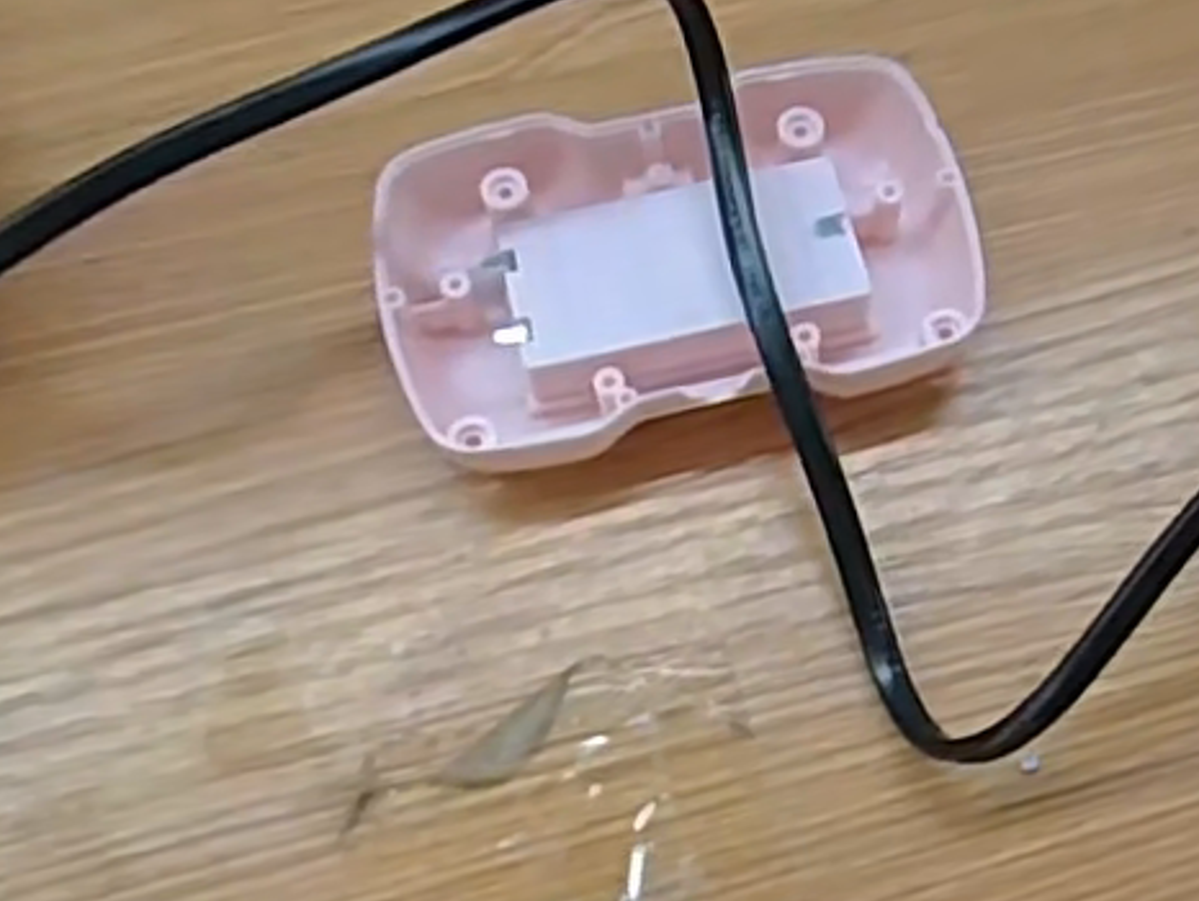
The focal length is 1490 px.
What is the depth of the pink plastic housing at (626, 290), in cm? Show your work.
Edge pixels: (380, 330), (971, 191)
Real size: about 9.4 cm
Apparent size = sqrt((971 - 380)^2 + (330 - 191)^2) = 607 px
Distance from the camera = focal length * real size / apparent size = 1490 * 9.4 / 607 = 23.1 cm
